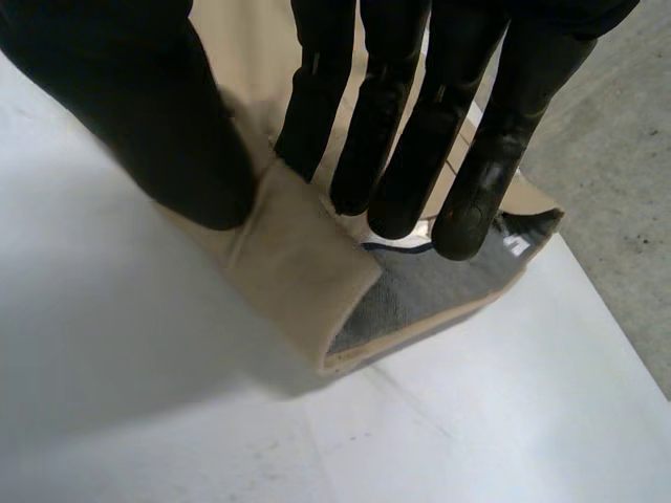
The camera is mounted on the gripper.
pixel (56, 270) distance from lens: 4.2 inches.
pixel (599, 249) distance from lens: 21.5 inches.
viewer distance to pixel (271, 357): 5.4 inches.
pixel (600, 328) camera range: 17.6 inches.
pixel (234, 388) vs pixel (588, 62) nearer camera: Pixel (234, 388).
